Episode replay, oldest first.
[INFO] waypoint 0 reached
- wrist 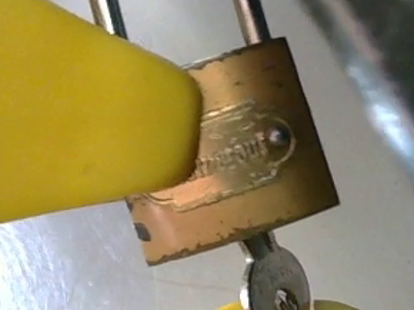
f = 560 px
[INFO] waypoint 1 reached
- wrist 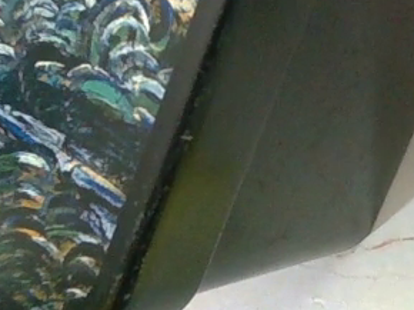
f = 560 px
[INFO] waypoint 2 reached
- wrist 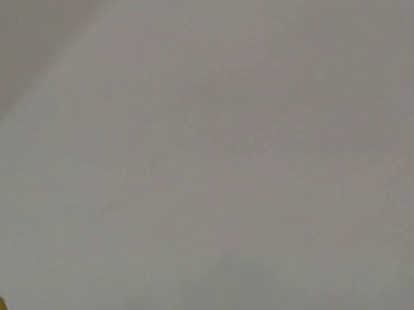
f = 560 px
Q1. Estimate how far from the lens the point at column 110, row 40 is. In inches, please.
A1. About 8.6 inches

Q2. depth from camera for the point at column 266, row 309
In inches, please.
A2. About 7.6 inches

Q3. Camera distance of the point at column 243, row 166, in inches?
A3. About 8.1 inches

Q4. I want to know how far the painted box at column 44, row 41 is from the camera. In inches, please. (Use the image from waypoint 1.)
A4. About 2.8 inches

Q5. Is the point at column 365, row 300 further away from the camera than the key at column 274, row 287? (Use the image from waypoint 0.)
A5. Yes

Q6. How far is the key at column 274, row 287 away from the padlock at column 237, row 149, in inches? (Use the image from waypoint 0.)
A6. About 1.0 inches

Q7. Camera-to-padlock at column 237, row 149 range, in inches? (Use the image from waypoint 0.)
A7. About 3.1 inches

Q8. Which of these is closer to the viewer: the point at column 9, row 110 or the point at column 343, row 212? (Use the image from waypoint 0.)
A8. The point at column 9, row 110

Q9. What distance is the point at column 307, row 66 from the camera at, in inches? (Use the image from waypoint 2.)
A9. About 8.4 inches

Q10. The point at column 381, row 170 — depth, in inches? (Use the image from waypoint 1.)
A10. About 4.8 inches

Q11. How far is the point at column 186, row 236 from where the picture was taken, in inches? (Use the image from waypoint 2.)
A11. About 7.9 inches

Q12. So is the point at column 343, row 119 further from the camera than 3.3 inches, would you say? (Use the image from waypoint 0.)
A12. Yes

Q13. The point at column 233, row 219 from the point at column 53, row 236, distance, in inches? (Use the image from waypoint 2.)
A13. About 2.4 inches

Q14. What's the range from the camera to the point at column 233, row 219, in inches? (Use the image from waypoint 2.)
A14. About 7.9 inches

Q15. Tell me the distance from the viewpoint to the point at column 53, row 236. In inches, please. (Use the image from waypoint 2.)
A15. About 7.9 inches

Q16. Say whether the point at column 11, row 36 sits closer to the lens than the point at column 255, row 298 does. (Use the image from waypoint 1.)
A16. Yes

